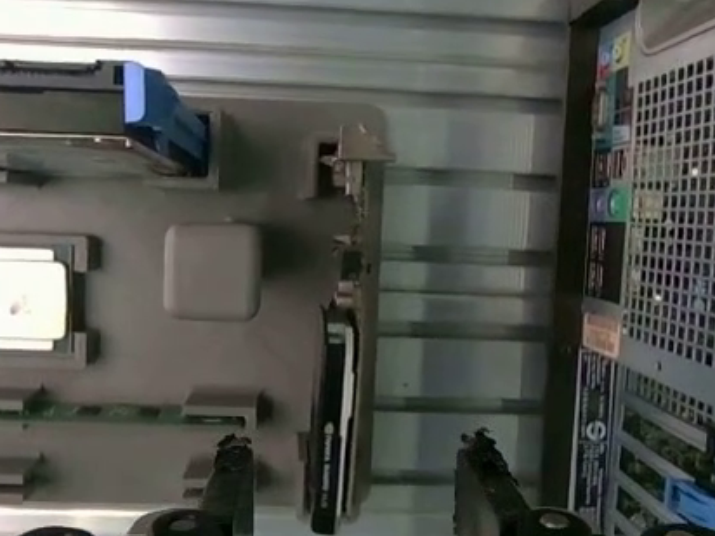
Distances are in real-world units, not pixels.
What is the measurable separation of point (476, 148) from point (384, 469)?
17.6cm

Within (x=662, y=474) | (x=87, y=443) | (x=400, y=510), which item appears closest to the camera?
(x=662, y=474)

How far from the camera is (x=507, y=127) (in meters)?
0.356

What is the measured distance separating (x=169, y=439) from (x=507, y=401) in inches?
6.99

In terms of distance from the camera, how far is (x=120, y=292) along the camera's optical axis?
33.9cm

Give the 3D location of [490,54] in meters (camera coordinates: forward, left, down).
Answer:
(0.352, -0.068, -0.110)

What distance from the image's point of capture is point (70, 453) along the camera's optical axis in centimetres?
34.3

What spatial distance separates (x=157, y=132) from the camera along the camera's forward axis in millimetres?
210

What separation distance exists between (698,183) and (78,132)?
214 mm

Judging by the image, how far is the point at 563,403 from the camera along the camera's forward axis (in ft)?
1.160

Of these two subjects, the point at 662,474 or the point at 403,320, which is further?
the point at 403,320

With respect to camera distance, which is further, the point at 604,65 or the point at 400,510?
the point at 400,510

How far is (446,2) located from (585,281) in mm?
158

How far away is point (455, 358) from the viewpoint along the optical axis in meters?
0.363

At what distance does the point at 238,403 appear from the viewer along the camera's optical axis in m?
0.332

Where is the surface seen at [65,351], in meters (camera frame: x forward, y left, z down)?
(0.328, 0.143, 0.041)

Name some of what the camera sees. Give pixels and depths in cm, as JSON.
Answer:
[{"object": "thin dark strip", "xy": [334, 415], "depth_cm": 27.6}]

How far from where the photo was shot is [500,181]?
1.173 ft
